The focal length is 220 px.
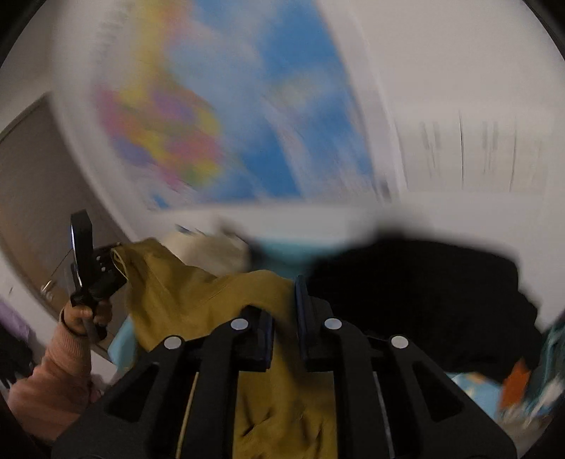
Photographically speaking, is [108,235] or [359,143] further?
[108,235]

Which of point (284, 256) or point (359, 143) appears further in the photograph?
point (284, 256)

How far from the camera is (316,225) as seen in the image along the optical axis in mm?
393

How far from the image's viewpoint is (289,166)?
330 millimetres

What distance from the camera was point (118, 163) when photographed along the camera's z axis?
2.036 feet

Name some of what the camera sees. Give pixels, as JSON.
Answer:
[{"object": "mustard garment", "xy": [198, 293]}]

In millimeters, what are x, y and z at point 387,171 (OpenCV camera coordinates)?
(141, -84, 258)

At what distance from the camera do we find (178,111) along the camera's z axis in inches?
13.27

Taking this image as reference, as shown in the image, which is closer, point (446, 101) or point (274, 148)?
point (446, 101)

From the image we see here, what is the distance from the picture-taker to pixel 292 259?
465 mm

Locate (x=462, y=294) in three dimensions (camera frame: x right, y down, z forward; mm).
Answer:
(254, 85, 218)

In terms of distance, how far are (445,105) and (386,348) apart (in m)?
0.26

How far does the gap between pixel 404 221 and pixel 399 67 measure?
0.723 feet

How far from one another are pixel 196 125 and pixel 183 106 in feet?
0.16

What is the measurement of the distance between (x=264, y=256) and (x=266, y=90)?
0.37m

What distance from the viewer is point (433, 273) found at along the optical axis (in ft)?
0.84

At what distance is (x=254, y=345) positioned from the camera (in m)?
0.07

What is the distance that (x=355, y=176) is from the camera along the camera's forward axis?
29.0cm
